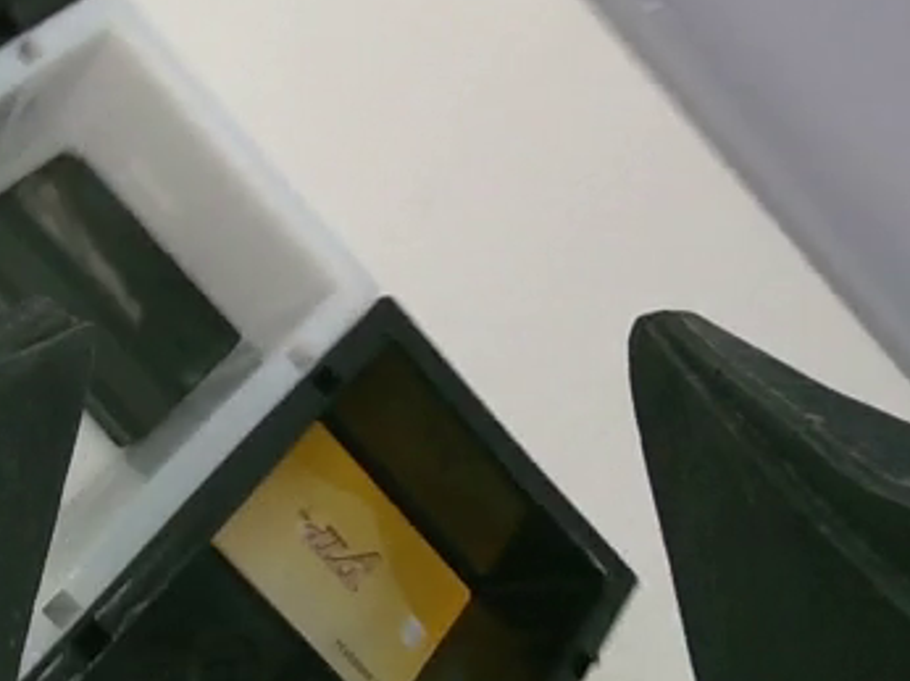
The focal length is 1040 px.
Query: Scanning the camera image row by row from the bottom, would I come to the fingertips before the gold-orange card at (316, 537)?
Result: no
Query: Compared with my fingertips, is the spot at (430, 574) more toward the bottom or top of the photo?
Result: bottom
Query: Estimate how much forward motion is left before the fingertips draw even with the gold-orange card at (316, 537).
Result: ~5.4cm
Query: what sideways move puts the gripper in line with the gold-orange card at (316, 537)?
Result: left by 1.6cm
